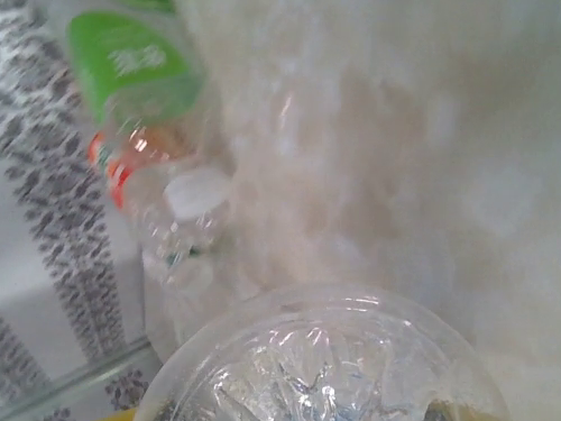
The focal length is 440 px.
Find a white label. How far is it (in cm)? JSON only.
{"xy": [201, 189], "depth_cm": 23.5}
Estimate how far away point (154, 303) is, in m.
0.629
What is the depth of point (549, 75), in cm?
10.9
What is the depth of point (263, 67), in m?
0.200
